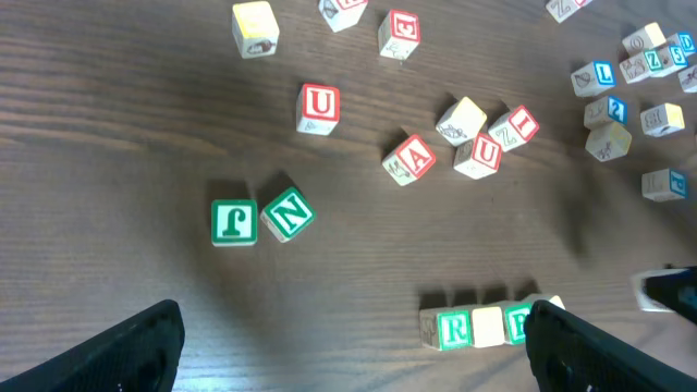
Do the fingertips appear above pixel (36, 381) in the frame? Yes.
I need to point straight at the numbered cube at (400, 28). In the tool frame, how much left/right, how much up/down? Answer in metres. 0.046 metres right and 0.068 metres up.
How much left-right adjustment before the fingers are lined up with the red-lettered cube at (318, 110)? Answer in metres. 0.026 metres left.
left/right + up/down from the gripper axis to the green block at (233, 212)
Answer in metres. 0.082 metres left and 0.048 metres down.
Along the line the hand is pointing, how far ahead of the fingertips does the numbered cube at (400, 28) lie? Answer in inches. 11.6 inches.
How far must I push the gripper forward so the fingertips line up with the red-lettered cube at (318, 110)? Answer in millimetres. 216 millimetres.
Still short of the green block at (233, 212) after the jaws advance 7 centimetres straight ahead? Yes.
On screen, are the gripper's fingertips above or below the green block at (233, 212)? Below.
